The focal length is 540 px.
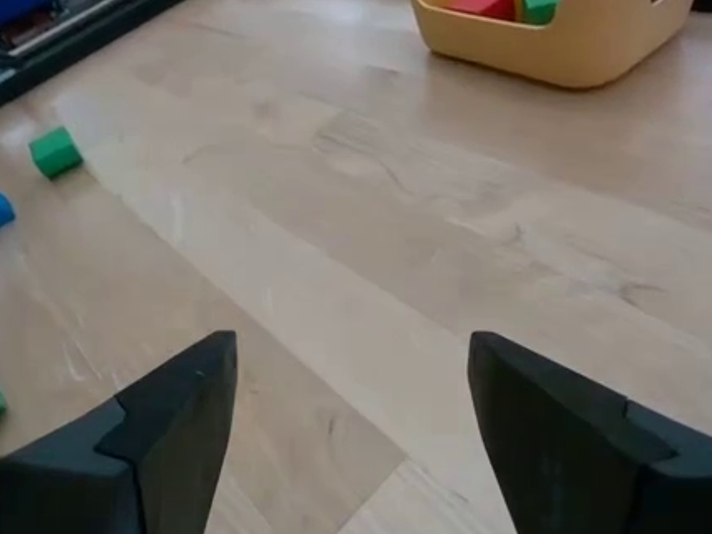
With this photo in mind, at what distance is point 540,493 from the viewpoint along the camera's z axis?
84mm

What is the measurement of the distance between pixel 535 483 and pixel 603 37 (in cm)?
24.8

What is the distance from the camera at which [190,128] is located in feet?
1.24

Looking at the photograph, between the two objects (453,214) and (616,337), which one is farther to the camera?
(453,214)

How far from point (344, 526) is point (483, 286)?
0.346 ft

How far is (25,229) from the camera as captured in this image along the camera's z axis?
0.34 metres

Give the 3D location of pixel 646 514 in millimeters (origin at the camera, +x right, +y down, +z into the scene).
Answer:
(32, 27, 63)

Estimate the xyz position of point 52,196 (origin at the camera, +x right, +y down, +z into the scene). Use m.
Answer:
(-0.214, -0.050, 0.360)

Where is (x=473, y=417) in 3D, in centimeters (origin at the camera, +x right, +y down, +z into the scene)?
(3.8, 5.0, 18.5)

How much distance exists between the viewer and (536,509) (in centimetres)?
8.5

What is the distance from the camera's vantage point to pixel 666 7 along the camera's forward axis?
0.28 meters

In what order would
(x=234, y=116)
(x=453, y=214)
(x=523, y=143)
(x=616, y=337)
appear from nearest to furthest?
(x=616, y=337), (x=453, y=214), (x=523, y=143), (x=234, y=116)

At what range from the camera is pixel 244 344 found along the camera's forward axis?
229 millimetres

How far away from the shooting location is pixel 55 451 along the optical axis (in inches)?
2.28

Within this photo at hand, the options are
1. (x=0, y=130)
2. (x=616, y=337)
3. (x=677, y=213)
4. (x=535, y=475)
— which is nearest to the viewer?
(x=535, y=475)

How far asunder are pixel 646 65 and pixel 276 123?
0.696 feet

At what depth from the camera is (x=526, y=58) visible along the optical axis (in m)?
0.30

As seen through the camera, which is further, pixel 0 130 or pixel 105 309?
pixel 0 130

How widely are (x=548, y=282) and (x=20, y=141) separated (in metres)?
0.45

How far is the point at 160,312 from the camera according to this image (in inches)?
10.01

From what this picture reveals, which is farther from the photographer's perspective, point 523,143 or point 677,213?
point 523,143

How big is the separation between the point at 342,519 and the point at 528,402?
10.7 cm

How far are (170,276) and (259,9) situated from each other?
1.165ft
